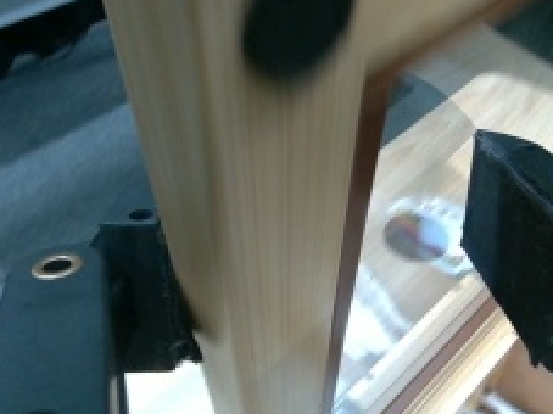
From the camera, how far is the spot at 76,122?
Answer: 6 feet
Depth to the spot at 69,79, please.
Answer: 6 feet
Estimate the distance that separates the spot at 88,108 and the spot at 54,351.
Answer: 6 feet
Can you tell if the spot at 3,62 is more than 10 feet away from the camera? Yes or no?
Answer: No
